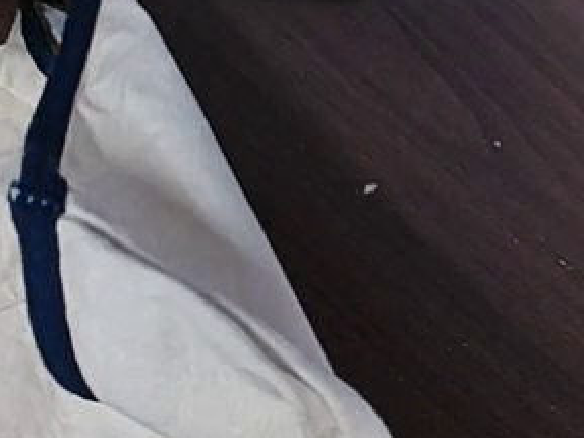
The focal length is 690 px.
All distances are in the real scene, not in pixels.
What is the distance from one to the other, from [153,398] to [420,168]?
4.85 inches

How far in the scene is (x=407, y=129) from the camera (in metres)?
0.239

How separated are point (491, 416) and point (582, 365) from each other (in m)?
0.039

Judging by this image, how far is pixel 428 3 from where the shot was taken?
0.865ft

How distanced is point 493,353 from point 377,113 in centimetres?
9.2

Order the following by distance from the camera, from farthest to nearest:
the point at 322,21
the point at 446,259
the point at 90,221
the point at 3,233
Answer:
1. the point at 322,21
2. the point at 446,259
3. the point at 3,233
4. the point at 90,221

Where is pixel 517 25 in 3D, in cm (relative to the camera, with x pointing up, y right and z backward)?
(8.0, 9.3, -26.7)

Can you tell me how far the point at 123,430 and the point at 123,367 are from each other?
0.023 meters

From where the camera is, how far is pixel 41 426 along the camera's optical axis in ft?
0.577

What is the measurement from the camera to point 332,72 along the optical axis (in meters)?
0.244

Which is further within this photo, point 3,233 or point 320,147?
point 320,147

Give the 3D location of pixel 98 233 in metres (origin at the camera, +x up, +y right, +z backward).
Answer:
(-0.004, -0.046, -0.161)

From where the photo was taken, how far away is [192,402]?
0.154m

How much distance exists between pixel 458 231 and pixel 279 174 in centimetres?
6.3

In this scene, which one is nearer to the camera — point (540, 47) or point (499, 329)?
point (499, 329)

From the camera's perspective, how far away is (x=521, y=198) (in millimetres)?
235

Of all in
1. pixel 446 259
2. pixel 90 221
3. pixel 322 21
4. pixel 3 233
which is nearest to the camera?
pixel 90 221

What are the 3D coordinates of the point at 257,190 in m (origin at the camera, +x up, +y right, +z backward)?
(0.009, -0.011, -0.222)

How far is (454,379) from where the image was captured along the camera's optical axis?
20.7cm

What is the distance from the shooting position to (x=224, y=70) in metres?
0.238

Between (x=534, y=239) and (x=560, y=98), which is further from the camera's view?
(x=560, y=98)

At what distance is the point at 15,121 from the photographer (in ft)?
0.689

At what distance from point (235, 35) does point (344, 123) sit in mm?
52
